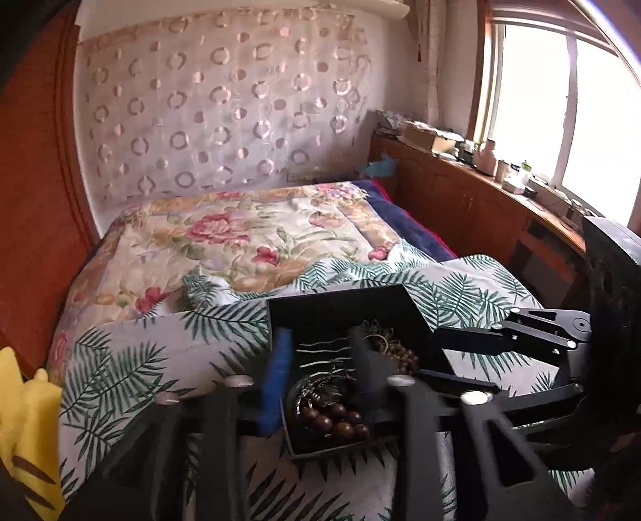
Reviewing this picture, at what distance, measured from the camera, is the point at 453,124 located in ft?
4.94

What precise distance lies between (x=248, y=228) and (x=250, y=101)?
3.932 feet

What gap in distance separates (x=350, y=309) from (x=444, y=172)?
151.0 centimetres

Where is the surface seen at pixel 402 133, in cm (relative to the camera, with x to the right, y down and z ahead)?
(64.4, -109.6, 164.3)

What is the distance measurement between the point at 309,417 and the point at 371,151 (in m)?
2.22

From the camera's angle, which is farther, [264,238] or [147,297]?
[264,238]

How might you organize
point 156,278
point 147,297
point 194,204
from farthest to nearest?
point 194,204
point 156,278
point 147,297

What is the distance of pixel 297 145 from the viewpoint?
1770 millimetres

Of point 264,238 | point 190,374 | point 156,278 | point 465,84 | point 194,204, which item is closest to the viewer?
point 190,374

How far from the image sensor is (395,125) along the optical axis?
5.515ft

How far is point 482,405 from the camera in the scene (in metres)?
0.06

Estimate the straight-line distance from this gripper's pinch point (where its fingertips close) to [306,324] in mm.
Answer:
87

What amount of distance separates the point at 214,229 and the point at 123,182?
129.8cm

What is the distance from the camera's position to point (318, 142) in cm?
179.9

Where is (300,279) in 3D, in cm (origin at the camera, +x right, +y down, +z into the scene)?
(-5.3, 1.8, 65.8)

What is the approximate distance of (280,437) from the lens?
0.530 ft

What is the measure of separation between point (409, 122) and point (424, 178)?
1.551ft

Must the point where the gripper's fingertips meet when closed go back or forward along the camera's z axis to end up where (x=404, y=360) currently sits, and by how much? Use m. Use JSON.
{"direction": "forward", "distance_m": 0.061}

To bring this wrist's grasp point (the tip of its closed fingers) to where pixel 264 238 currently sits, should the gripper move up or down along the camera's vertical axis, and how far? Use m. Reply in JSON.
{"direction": "up", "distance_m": 0.161}

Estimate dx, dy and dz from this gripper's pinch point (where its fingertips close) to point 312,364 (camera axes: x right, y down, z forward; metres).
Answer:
(-0.006, 0.043, 0.069)

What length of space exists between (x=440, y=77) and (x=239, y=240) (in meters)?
2.06

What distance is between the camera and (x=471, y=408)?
0.06 metres

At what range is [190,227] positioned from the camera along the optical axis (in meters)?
0.93

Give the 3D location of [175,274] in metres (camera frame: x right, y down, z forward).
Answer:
(-0.460, 0.006, 0.690)

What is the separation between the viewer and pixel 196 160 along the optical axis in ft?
5.08

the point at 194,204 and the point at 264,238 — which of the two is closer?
the point at 264,238

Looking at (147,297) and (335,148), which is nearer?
(147,297)
